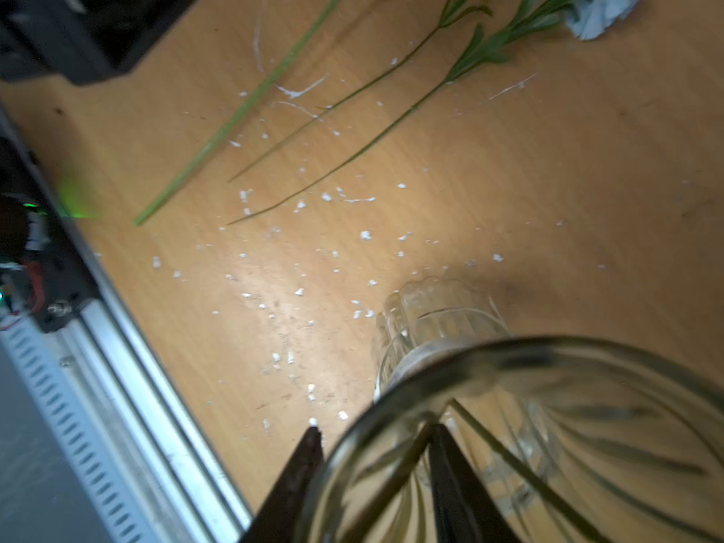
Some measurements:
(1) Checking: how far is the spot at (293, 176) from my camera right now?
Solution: 11 inches
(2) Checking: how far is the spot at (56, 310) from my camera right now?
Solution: 12 inches
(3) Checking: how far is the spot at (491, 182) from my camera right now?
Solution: 10 inches
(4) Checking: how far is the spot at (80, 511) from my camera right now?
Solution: 12 inches
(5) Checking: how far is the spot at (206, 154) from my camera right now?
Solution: 12 inches
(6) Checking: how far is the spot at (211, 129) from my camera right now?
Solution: 12 inches
